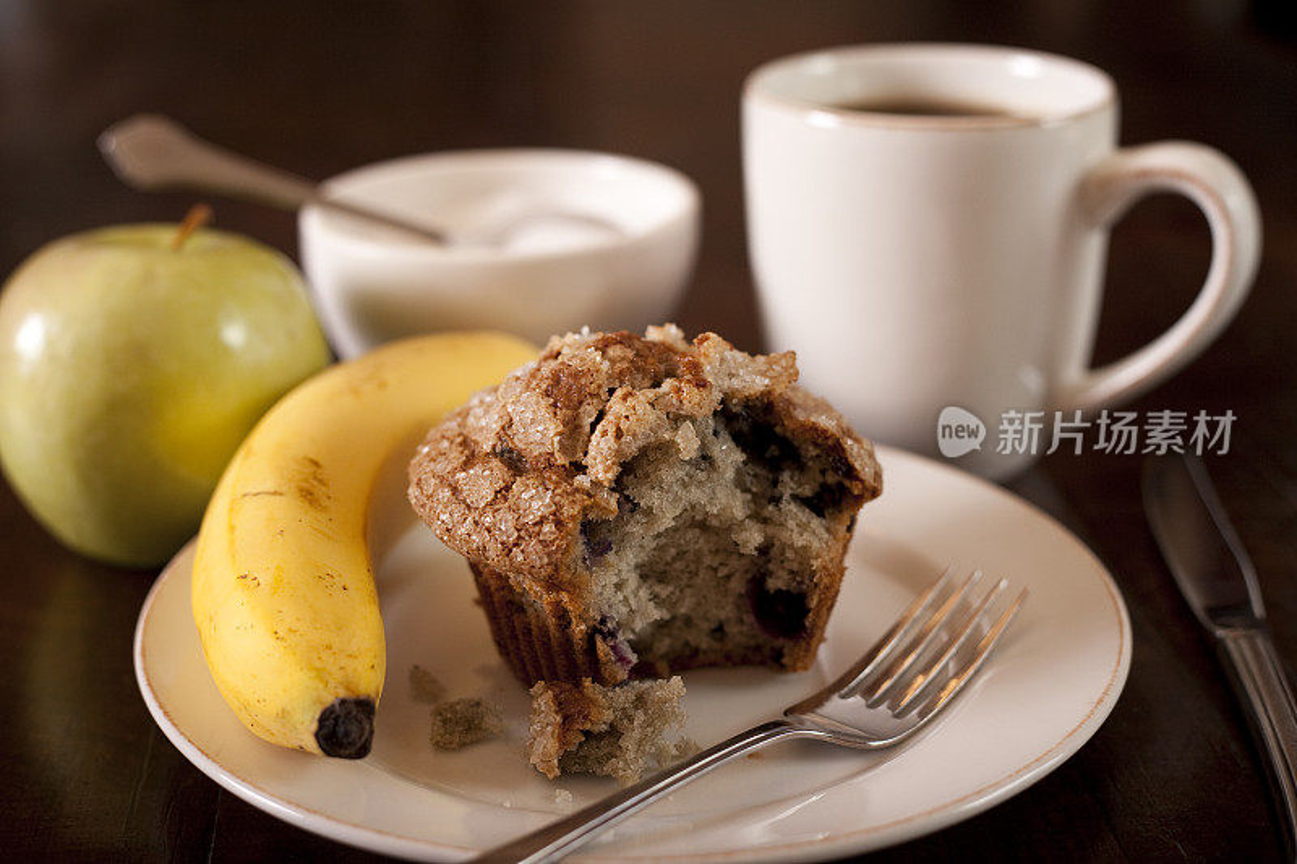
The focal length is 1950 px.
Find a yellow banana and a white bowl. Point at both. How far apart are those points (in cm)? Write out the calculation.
Yellow banana: at (320, 540), depth ≈ 36.6 cm
White bowl: at (500, 276), depth ≈ 46.8 cm
Gap in the image plane ≈ 6.3 cm
Depth gap = 46.8 − 36.6 = 10.2 cm
Distance = √(gap in the image plane² + depth gap²) = √(6.3² + 10.2²) = 12.0 cm
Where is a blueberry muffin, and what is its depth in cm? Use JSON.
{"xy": [649, 508], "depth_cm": 36.8}
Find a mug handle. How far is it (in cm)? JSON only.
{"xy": [1221, 274], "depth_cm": 43.6}
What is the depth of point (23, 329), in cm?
42.4
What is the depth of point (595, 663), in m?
0.376
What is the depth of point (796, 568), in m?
0.384
